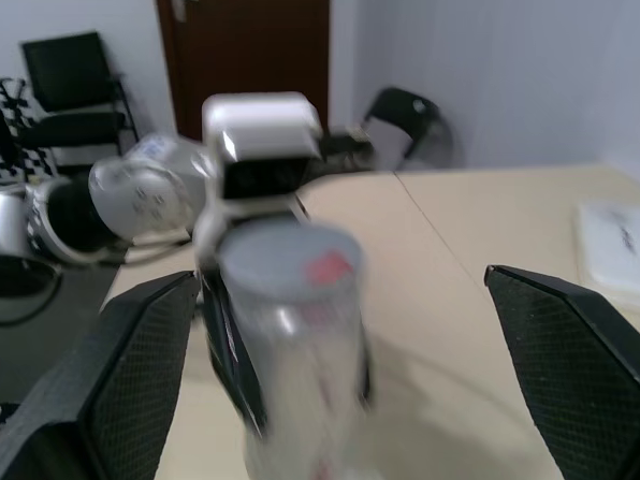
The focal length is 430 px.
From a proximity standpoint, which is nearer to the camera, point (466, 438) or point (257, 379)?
point (257, 379)

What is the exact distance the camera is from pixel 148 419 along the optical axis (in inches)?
2.77

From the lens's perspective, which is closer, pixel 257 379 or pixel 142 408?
pixel 142 408

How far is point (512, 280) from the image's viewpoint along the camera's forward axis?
0.093 meters

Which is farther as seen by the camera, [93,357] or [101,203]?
[101,203]

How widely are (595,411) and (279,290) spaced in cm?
8.5

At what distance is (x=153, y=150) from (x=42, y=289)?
145mm

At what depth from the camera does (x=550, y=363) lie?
77 mm

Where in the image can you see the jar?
(297, 364)

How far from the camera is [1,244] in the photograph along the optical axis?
285 millimetres

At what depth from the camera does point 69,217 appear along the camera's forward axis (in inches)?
11.15

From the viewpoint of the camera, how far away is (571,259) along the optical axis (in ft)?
1.645

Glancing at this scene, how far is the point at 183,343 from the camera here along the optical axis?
91 millimetres

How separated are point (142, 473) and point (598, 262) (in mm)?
519

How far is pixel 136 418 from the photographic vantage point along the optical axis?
6.6 cm

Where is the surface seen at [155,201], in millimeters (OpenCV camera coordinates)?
(-108, -25, 276)

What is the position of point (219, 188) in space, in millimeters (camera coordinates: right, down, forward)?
(-43, -22, 181)

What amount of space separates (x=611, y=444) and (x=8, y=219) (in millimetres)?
348
